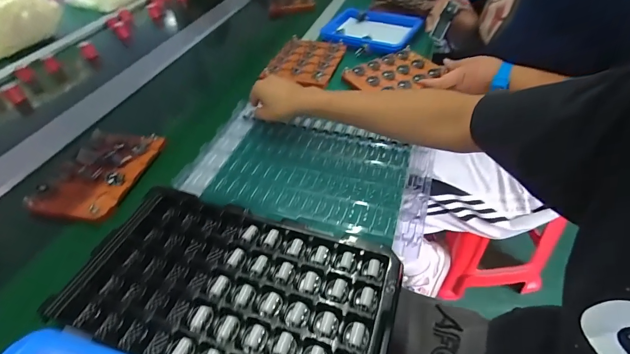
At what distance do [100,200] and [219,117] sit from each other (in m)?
1.316

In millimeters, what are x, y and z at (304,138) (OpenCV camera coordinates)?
(-18, -67, 582)

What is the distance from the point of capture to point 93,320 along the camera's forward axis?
384mm

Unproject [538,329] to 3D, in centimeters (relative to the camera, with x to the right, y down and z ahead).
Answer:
(26.9, 18.3, 40.4)

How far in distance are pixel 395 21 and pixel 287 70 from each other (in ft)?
1.160

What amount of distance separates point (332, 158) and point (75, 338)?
0.394m

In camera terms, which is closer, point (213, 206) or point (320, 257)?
point (320, 257)

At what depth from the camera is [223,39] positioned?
147.1 centimetres

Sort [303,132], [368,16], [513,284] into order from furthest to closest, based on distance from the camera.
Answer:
[513,284], [368,16], [303,132]

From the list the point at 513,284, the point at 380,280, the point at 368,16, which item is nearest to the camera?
the point at 380,280

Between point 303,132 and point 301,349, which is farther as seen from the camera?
point 303,132

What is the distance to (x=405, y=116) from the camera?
442 millimetres

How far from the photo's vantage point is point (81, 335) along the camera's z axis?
1.137 feet

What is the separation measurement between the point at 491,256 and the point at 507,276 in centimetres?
7.8

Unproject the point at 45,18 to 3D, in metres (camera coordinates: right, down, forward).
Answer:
(-0.755, -0.444, 0.942)

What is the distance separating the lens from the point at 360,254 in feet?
1.315

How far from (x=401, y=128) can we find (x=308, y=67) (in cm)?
37.0

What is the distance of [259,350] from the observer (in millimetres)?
344

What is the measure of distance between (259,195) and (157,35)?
3.218 ft

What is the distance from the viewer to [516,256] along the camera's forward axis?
1.053m

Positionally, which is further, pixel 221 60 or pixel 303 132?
pixel 221 60

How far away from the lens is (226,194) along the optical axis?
49.1 cm

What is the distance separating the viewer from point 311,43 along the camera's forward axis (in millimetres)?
809
